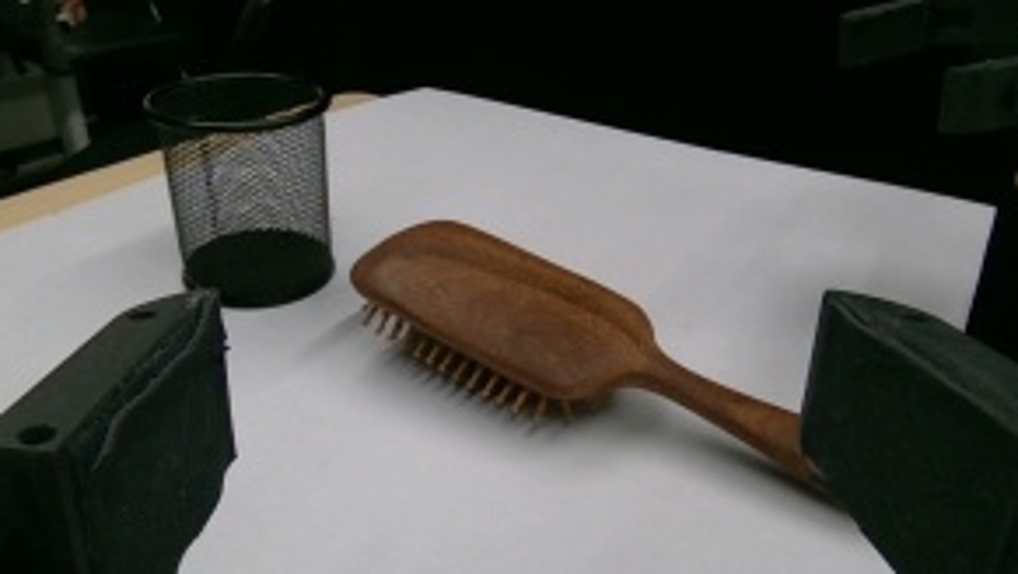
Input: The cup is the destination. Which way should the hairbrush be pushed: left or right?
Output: left
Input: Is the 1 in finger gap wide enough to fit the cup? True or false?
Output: false
